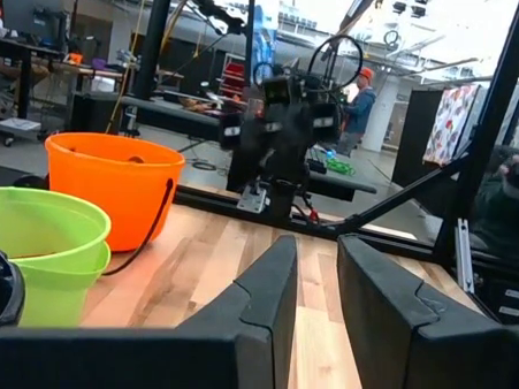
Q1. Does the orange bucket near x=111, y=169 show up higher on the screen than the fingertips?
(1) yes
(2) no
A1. (1)

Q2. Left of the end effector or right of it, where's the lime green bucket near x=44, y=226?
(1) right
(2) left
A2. (2)

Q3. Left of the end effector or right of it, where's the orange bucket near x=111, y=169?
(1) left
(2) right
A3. (1)

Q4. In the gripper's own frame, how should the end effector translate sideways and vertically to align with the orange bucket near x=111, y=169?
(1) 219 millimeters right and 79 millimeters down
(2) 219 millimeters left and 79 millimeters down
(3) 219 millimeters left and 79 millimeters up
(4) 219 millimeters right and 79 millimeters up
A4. (2)

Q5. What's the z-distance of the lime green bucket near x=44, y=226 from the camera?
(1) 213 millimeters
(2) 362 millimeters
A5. (2)

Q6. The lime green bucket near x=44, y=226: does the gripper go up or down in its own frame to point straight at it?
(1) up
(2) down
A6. (2)

